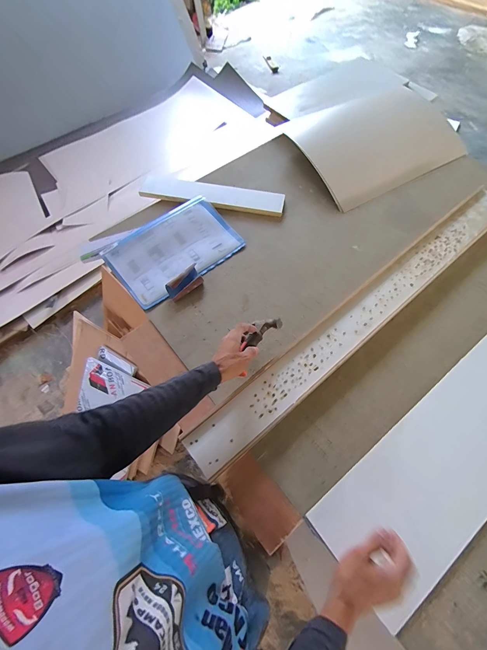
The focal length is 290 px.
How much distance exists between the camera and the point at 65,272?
5.364 ft

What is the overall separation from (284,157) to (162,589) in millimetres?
1088

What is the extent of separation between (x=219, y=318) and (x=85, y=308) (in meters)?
1.22

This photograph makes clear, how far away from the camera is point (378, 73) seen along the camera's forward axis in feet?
3.55

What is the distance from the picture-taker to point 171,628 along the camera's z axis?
0.26 metres

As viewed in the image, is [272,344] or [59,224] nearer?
[272,344]

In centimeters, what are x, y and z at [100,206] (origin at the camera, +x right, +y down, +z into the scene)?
(-87.2, -72.2, 174.5)

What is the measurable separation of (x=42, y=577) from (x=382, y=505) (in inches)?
22.62

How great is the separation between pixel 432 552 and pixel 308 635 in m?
0.27

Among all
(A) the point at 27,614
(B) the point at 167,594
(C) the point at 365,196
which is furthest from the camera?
(C) the point at 365,196

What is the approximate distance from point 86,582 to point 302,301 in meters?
0.68

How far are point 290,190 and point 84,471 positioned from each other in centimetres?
89.1

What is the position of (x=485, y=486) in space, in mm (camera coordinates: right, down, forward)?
(473, 314, 558)

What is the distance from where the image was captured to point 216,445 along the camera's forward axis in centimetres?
59.5

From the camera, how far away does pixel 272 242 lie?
32.83 inches

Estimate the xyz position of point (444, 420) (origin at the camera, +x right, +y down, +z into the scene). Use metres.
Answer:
(0.433, 0.207, 0.617)

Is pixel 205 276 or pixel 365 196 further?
pixel 365 196

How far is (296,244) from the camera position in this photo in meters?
0.83

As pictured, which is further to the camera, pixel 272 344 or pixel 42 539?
pixel 272 344

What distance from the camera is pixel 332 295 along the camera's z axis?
78.2cm

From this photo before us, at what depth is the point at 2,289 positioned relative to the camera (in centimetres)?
155.2

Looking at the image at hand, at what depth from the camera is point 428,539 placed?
517mm

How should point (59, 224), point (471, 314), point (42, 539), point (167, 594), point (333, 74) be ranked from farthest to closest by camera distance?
point (59, 224), point (333, 74), point (471, 314), point (167, 594), point (42, 539)
